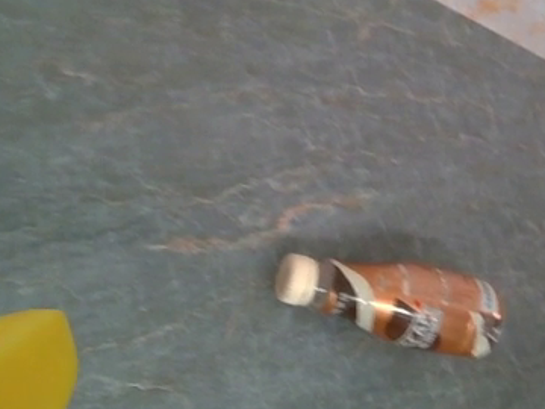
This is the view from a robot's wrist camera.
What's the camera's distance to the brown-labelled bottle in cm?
The depth is 40.5 cm.
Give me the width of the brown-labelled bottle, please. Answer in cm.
It measures about 5.0 cm.
